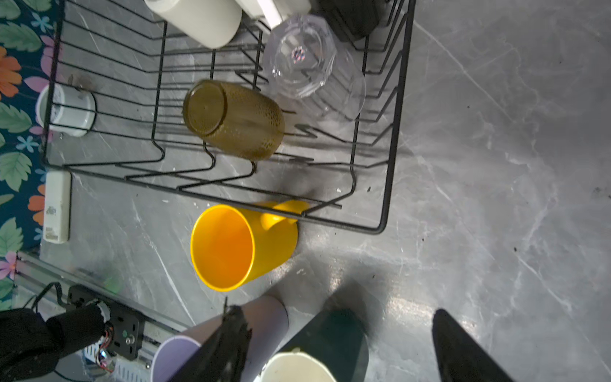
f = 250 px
| distance camera to the point at 275,299 | 34cm |
| range offset the point at 108,347 behind the point at 562,309 | 27cm |
| the point at 495,301 distance from viewpoint | 23cm |
| the point at 176,128 distance to camera | 43cm |
